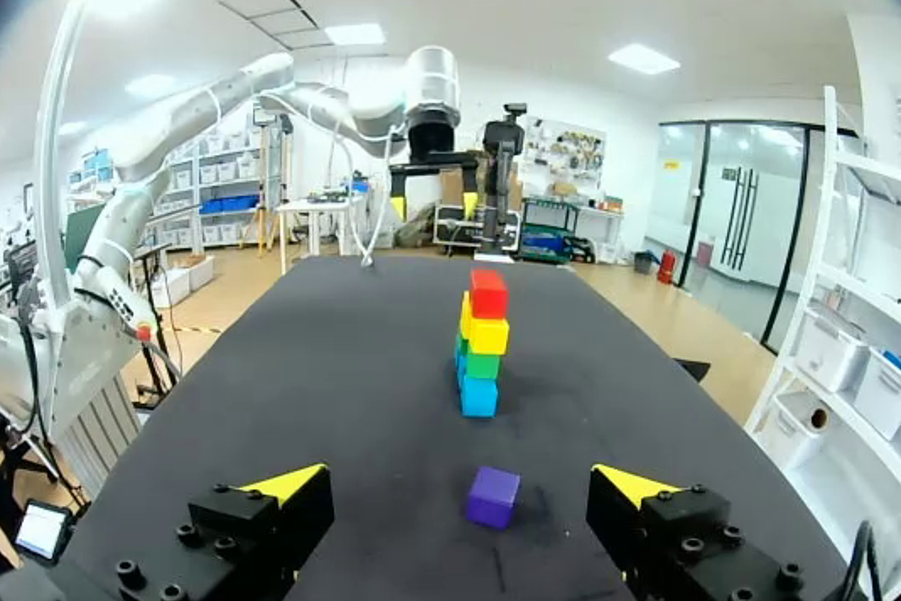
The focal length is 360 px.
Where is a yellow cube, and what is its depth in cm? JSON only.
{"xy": [490, 333], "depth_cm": 32.1}
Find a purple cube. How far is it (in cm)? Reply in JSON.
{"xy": [490, 502], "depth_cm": 21.8}
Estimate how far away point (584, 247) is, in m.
4.455
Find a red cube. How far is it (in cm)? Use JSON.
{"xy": [486, 282], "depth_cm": 33.2}
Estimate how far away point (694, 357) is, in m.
2.325
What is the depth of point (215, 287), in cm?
268.6
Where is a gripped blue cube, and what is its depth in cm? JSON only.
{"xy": [480, 395], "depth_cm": 33.4}
